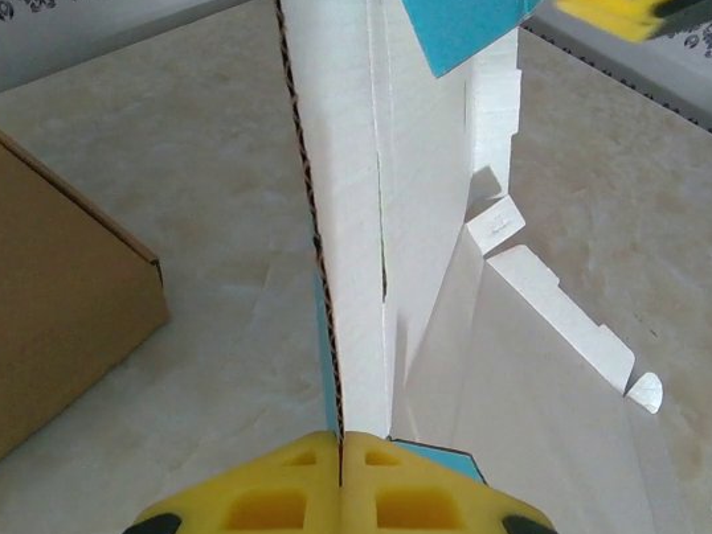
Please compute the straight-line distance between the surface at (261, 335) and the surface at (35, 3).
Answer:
326 millimetres
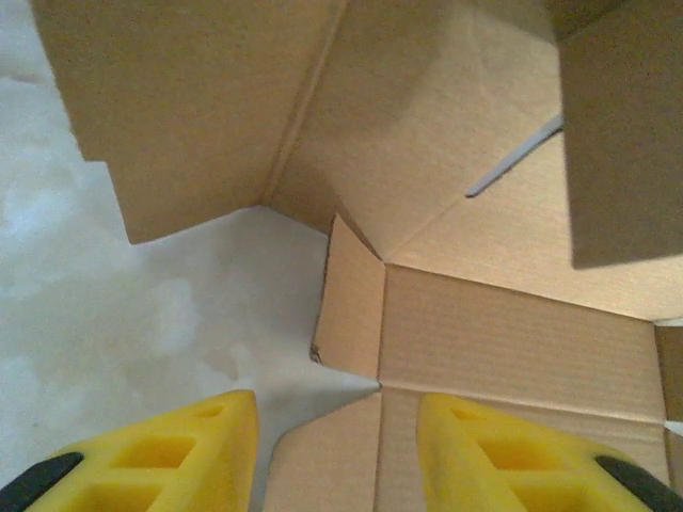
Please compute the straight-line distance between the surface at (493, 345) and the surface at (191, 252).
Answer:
127 millimetres
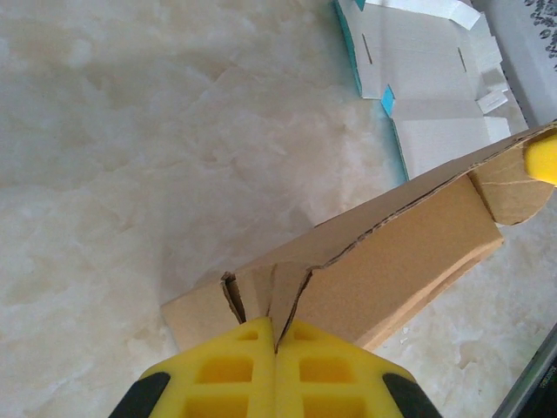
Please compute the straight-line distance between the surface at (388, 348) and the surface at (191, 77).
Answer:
311 millimetres
